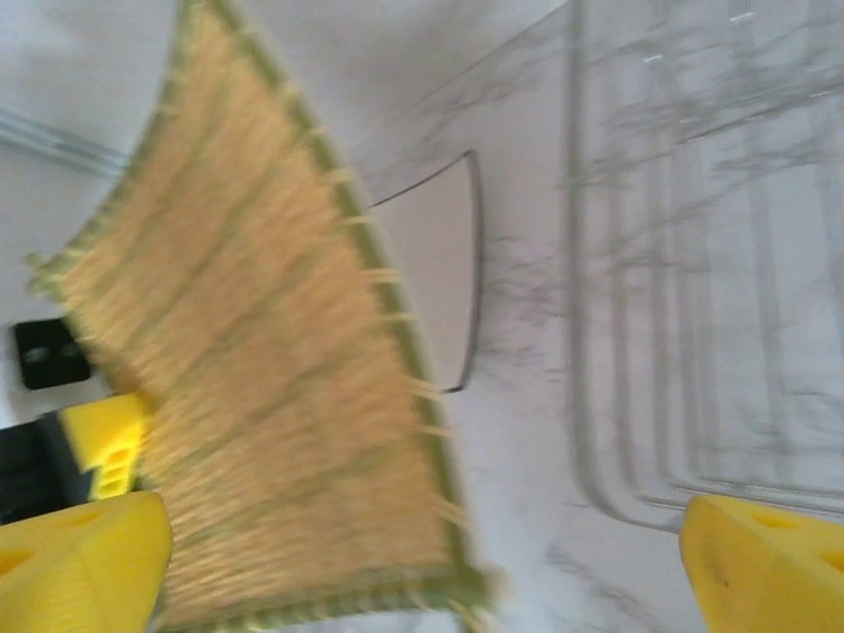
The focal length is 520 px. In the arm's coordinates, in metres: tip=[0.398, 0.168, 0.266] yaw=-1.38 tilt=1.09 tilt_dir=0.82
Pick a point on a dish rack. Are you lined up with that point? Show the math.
Dish rack: pixel (704, 216)
Where the gripper would land if lowered straight down: (820, 522)
Gap right in the image ≈ -0.017 m
Gap up in the image ≈ 0.174 m
Image right, in the arm's axes = (cos(yaw), sin(yaw)) = (cos(-1.38), sin(-1.38)) = (0.190, -0.982)
Image up, in the arm's axes = (-sin(yaw), cos(yaw)) = (0.982, 0.190)
Move = gap right × image right + gap up × image up = -0.017 × (0.190, -0.982) + 0.174 × (0.982, 0.190) = (0.168, 0.050) m
Target = tip + move = (0.398, 0.168) + (0.168, 0.050) = (0.566, 0.218) m
Length of the move = √(0.168² + 0.050²) = 0.175 m
Lined up (within 0.02 m)? 0.175 ≥ 0.02, so no
